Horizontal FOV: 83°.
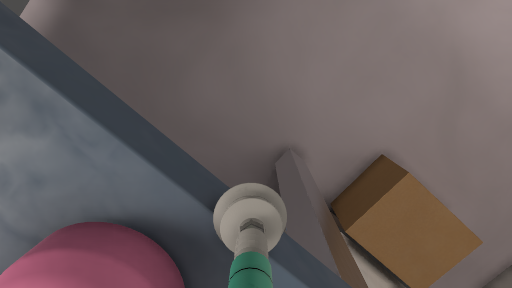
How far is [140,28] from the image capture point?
86.3 cm

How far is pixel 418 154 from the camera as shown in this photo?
0.95m

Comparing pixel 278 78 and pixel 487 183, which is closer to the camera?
pixel 278 78

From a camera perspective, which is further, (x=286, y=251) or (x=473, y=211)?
(x=473, y=211)

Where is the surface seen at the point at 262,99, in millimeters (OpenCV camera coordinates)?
(20, -140, 911)

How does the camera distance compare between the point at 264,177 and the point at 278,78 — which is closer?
the point at 278,78

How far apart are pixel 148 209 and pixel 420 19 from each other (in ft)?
3.15

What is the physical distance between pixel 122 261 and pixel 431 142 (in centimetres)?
101.8

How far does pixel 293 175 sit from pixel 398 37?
53.5 centimetres

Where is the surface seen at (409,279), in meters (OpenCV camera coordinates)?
(0.456, 0.402, 0.858)

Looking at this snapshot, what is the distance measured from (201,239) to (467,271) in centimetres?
126.1

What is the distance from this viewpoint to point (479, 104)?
0.91 m

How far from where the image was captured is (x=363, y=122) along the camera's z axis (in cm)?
92.6

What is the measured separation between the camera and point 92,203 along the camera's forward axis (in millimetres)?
173

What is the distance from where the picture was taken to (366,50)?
87.2 centimetres

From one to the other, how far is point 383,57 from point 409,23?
117 millimetres

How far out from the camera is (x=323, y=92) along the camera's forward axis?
0.90 m

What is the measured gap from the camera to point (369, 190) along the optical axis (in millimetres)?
864

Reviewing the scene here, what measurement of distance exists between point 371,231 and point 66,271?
822 millimetres

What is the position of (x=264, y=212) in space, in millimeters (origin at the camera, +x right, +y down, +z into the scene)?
(5, 38, 160)

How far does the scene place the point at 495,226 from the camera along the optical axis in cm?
101.1

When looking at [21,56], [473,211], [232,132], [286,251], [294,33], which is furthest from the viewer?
[473,211]

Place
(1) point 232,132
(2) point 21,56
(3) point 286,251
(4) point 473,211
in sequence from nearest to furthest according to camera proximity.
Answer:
1. (2) point 21,56
2. (3) point 286,251
3. (1) point 232,132
4. (4) point 473,211
